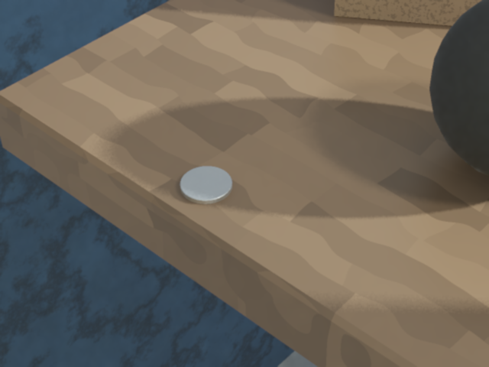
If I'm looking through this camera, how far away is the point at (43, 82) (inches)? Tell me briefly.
Depth: 15 inches.

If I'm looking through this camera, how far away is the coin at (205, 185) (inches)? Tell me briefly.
Depth: 13 inches.

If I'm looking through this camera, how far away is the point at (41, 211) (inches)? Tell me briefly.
Depth: 33 inches.

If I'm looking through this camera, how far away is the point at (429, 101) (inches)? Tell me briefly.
Depth: 15 inches.

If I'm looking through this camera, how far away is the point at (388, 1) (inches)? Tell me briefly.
Depth: 16 inches.

